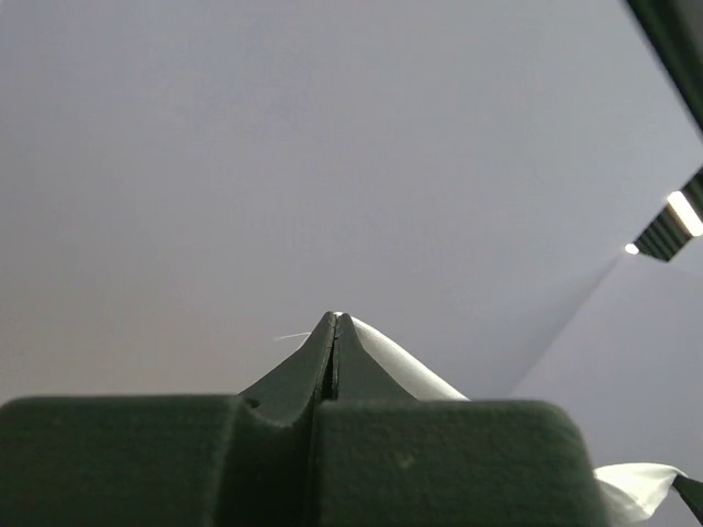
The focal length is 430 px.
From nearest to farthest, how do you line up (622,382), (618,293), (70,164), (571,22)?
(70,164) < (571,22) < (622,382) < (618,293)

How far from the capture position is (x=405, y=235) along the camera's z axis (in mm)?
763

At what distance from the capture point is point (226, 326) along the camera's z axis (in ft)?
2.415

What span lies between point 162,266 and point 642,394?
91.5 centimetres

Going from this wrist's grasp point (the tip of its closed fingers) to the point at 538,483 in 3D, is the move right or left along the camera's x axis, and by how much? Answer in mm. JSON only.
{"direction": "right", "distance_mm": 19}

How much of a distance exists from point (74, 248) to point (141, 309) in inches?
5.17

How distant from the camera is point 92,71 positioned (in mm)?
528

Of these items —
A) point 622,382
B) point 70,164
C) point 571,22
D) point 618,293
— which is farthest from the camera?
point 618,293

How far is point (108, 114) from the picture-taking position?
55.4cm

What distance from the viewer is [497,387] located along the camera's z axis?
1.006 meters

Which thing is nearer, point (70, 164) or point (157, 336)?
point (70, 164)

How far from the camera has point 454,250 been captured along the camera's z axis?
31.74 inches

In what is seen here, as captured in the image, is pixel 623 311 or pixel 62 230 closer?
pixel 62 230

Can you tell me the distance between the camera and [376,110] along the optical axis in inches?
25.73

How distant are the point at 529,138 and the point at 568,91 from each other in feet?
0.325

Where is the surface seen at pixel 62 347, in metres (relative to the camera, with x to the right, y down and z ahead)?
(-0.461, 0.124, 0.671)

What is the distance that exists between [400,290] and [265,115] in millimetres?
389

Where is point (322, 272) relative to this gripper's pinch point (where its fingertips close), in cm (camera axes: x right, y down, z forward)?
(-4.9, -1.2, 59.7)

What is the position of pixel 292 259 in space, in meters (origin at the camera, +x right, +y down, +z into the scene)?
(-0.103, -0.015, 0.718)

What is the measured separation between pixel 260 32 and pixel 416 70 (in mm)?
233

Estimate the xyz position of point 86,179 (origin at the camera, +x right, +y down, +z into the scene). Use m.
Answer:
(-0.364, -0.121, 0.579)

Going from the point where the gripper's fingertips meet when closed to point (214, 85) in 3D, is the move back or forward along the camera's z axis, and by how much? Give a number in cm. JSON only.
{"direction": "forward", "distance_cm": 42.7}

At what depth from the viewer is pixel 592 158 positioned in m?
0.808

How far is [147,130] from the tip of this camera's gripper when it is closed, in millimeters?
546

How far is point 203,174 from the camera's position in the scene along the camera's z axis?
2.034 ft

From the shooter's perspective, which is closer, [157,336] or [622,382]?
[157,336]

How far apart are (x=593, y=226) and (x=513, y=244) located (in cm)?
19.3
